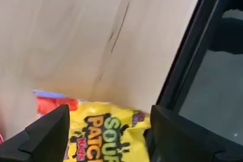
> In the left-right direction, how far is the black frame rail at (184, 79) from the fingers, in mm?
Right: 61 mm
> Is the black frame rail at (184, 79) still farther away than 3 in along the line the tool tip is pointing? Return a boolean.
False
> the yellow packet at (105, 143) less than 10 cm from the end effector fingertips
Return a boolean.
True
